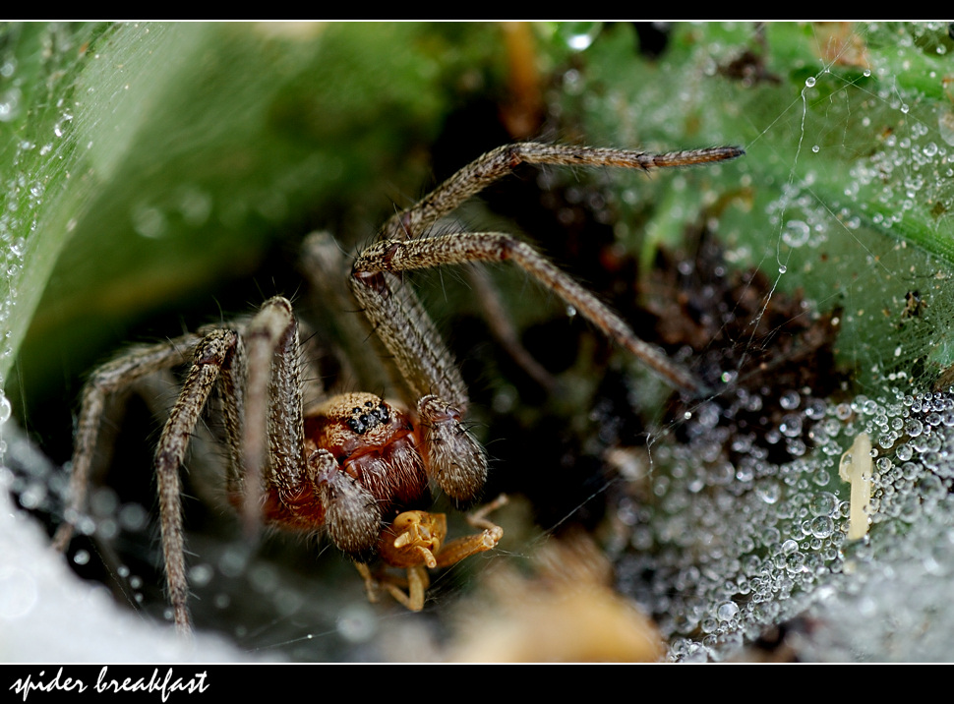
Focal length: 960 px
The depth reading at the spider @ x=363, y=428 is 0.034 m.
